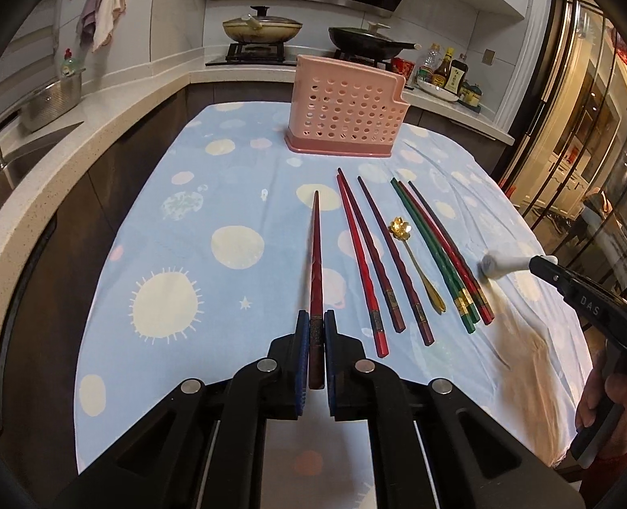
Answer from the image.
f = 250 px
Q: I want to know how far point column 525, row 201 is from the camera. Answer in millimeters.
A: 1922 millimetres
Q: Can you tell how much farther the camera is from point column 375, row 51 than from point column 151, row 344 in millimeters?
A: 551 millimetres
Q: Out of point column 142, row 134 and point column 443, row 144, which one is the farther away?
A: point column 443, row 144
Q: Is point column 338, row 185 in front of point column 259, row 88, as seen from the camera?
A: yes
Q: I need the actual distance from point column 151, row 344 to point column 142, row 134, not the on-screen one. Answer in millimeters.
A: 470 millimetres
